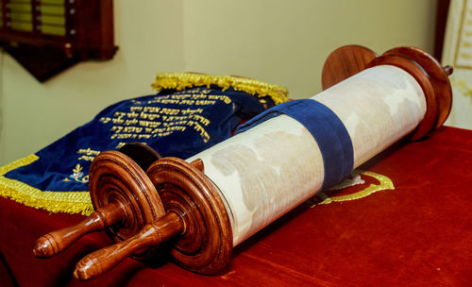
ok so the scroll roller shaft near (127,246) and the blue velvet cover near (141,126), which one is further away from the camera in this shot the blue velvet cover
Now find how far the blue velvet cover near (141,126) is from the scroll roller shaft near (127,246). about 544 mm
